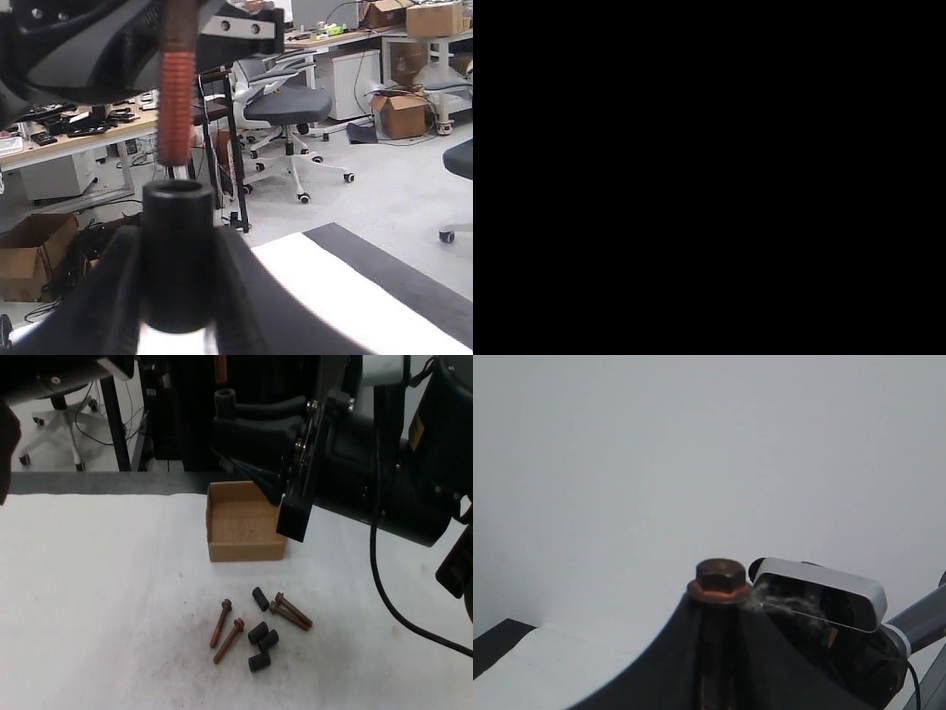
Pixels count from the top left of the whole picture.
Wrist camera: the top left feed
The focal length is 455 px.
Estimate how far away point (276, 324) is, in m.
0.075
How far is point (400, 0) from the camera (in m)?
3.493
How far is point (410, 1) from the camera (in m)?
3.427
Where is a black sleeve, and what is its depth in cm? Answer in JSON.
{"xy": [178, 257], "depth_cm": 10.4}
